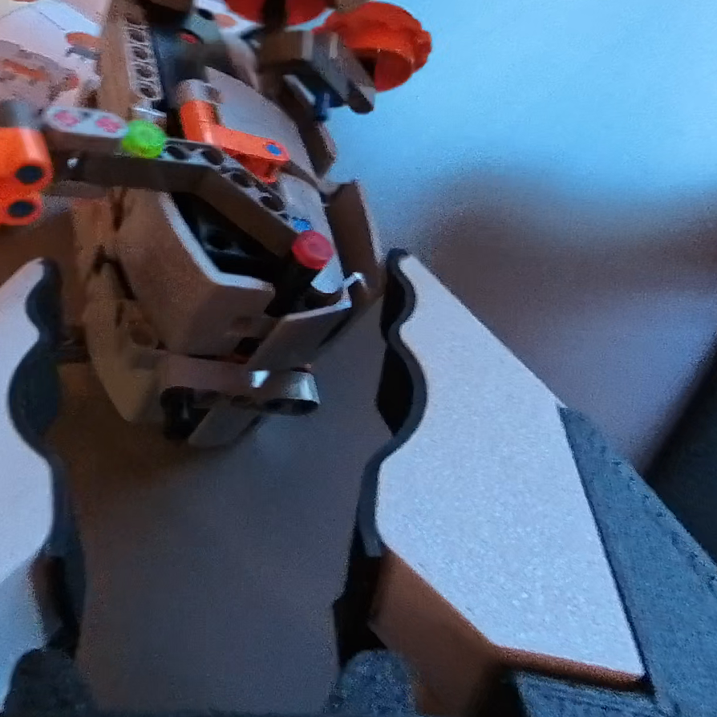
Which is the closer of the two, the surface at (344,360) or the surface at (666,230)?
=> the surface at (344,360)
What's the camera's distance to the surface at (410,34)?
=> 18.4 cm
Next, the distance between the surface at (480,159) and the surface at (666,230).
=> 6.9 cm
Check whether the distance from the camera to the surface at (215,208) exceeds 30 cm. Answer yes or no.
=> no
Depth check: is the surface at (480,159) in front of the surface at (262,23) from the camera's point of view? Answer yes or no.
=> no
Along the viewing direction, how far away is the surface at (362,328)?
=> 21.1 cm
